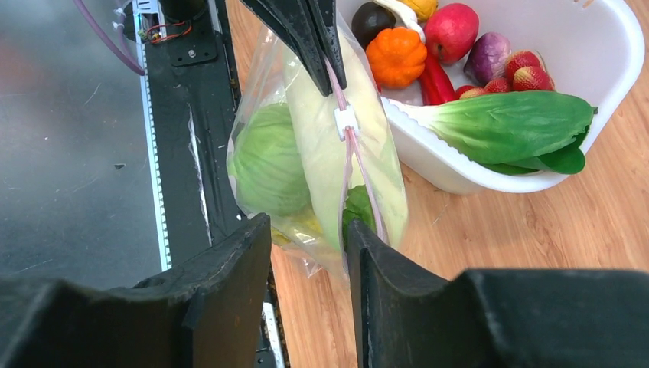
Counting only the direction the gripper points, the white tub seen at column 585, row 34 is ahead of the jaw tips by 30.2 cm.
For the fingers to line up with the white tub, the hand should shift 31.8 cm right.
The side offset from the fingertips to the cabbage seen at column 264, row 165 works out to 3.9 cm left.
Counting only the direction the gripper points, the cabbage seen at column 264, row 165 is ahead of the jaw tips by 9.2 cm.
